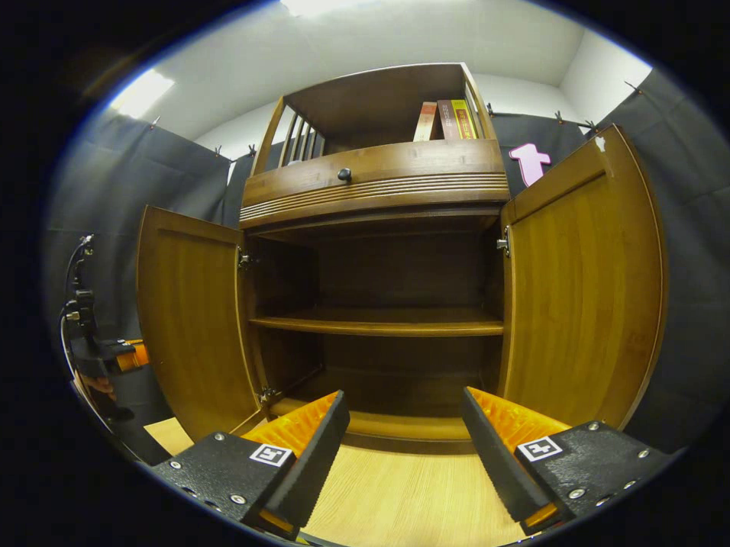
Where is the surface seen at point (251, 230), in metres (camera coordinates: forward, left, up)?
(0.552, 0.282, 0.119)

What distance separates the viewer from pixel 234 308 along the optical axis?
1.742 feet

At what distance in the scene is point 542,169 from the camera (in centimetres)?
77.6

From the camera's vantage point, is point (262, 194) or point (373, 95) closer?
point (262, 194)

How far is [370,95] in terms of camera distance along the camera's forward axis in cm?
65.3

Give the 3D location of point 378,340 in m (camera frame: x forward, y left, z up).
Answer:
(0.845, -0.044, -0.273)

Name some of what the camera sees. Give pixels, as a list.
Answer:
- shoe cabinet (374, 227)

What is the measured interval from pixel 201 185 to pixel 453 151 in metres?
1.503

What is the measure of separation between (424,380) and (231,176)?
153.5cm

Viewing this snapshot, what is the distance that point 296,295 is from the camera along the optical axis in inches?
30.73

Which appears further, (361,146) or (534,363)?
(361,146)

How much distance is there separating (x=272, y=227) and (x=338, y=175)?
208 mm

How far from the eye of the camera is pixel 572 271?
0.173 metres

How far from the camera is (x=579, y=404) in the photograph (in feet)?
0.402

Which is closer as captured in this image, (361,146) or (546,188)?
(546,188)

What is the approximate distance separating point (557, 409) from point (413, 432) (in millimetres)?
413

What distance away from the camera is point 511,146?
82.7cm

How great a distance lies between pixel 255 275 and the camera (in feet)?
1.994
